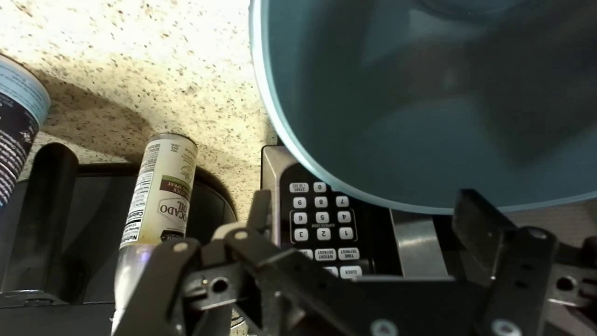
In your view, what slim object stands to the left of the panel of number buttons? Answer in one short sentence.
A slim cylinder with a pale yellow label is to the left of the button panel.
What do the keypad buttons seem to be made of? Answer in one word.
Plastic
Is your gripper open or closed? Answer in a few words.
It is open.
Tell me if the point at <356, 292> is nearer to the camera than 14 centimetres.
Yes.
farther from camera: the table at <195, 56> than the point at <517, 155>?
Yes.
How much distance lies between the table at <195, 56> and the point at <517, 155>, point to point?
Around 23.8 centimetres.
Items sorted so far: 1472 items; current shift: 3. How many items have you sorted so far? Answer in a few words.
1472 items
